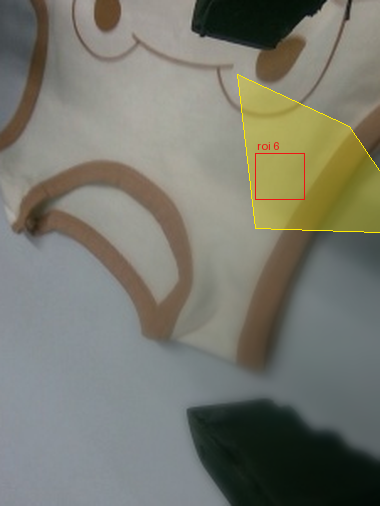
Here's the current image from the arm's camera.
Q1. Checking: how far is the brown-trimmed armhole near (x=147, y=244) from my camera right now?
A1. 18.5cm.

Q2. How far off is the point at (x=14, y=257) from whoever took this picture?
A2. 23.5cm or so.

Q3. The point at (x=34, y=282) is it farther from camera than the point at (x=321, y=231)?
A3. yes

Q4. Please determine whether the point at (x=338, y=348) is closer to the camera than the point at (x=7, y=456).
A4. yes

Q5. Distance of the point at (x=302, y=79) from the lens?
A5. Close to 15.1cm.

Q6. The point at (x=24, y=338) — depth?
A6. It's about 22.7cm away.

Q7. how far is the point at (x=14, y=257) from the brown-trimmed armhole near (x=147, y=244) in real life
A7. Approximately 10.5cm.

